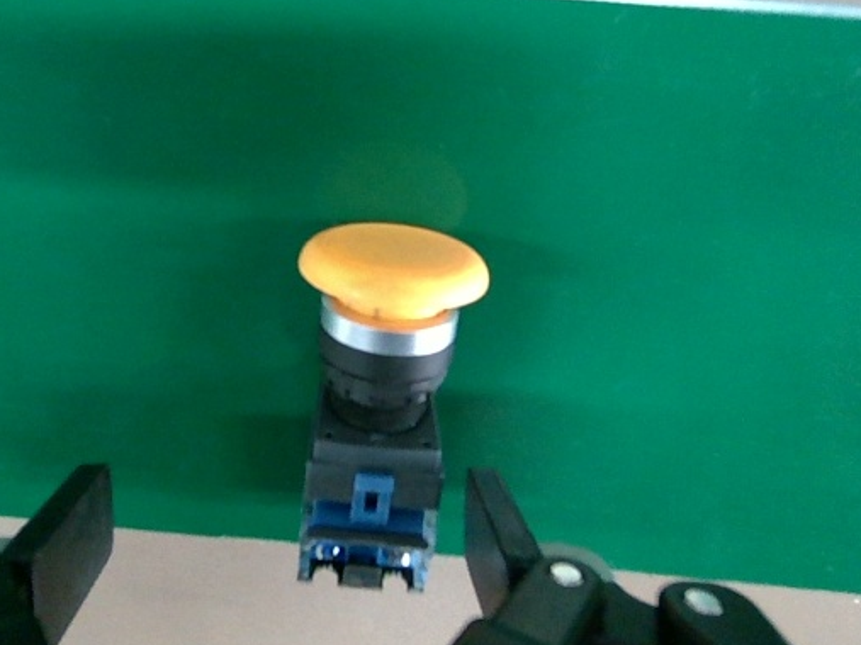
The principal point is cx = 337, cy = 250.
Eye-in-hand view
camera frame (x right, y down, z forward): where is the yellow-capped button relative to the fingertip point, in centimetres? -> (2.2, -5.5, -3.1)
